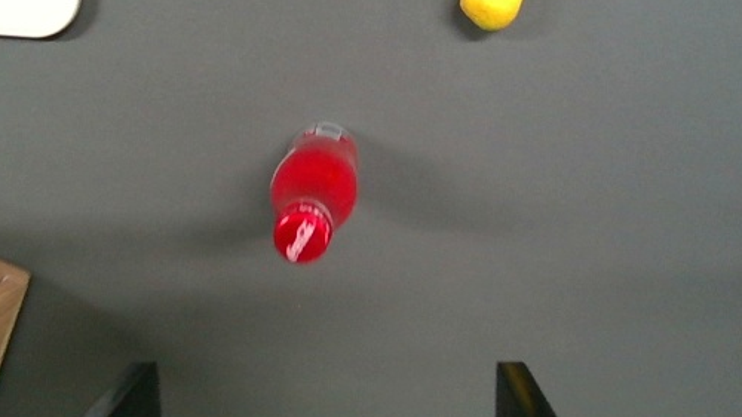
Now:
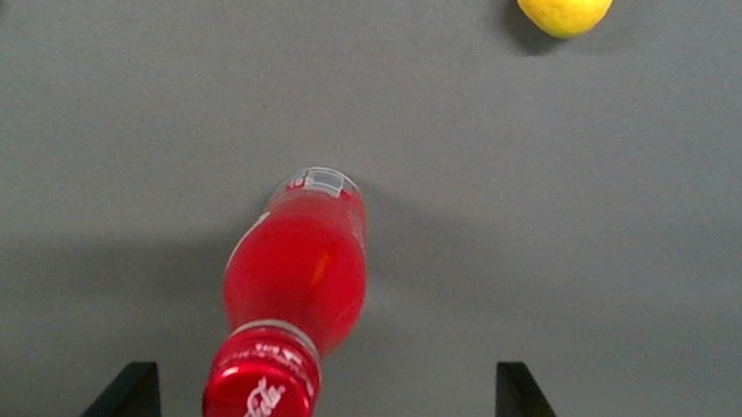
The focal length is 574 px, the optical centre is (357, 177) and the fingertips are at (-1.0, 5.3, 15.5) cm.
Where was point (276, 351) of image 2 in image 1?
[310, 209]
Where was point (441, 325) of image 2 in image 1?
[414, 232]
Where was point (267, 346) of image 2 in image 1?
[305, 207]
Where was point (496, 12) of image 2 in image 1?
[446, 12]
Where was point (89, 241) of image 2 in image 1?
[163, 177]
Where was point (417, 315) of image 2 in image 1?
[397, 224]
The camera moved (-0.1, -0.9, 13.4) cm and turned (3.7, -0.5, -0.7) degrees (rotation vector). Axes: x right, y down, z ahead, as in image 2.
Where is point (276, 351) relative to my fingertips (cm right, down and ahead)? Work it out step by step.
Match in image 1: (310, 209)
Lens distortion: small
With the camera's turn undone = (310, 209) rotated by (-3.7, 0.5, 0.7) degrees = (314, 246)
Disparity in y = 246 - 351 = -105 px
Pixels from centre = 246 - 177 = 69 px
Depth = (focal length * move down - pixels from centre * move ahead) / disparity = (574 * (-0.9) - 69 * 13.4) / (-105) = (-516.6 - 924.6) / (-105) = -1441.2 / (-105) = 13.7 cm
Right of the camera = (x - centre x) * depth / focal length = (276 - 357) * 13.7 / 574 = -1.9 cm
Down from the camera = (y - centre y) * depth / focal length = (351 - 177) * 13.7 / 574 = 4.2 cm
Offset = (right, down, depth) - fingertips = (-1.9, 4.2, 13.7) - (-1.0, 5.3, 15.5) = (-0.9, -1.1, -1.8) cm
Between the fingers? maybe
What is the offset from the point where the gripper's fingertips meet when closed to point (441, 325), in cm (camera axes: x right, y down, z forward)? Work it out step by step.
Match in image 1: (414, 232)
Lens distortion: small
With the camera's turn undone = (414, 232) rotated by (-3.7, 0.5, 0.7) degrees = (419, 270)
Disparity in y = 270 - 325 = -55 px
Pixels from centre = 270 - 177 = 93 px
Depth = (focal length * move down - pixels from centre * move ahead) / disparity = (574 * (-0.9) - 93 * 13.4) / (-55) = (-516.6 - 1246.2) / (-55) = -1762.8 / (-55) = 32.1 cm
Right of the camera = (x - centre x) * depth / focal length = (441 - 357) * 32.1 / 574 = 4.7 cm
Down from the camera = (y - centre y) * depth / focal length = (325 - 177) * 32.1 / 574 = 8.3 cm
Offset = (right, down, depth) - fingertips = (4.7, 8.3, 32.1) - (-1.0, 5.3, 15.5) = (5.7, 3.0, 16.6) cm
Between the fingers? no
